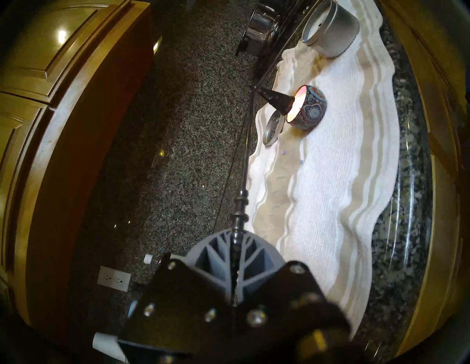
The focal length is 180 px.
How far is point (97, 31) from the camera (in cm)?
35.8
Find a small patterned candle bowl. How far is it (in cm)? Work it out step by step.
Position in the image: (305, 114)
Edge pixels: (299, 129), (316, 87)
Size in pixels = sqrt((316 - 299)^2 + (129 - 87)^2) = 45 px
Actual size: about 5.8 cm
Distance = focal length * actual size / size in pixels = 180 * 5.8 / 45 = 23.2 cm
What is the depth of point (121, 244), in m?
0.58
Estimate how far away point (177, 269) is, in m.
0.08
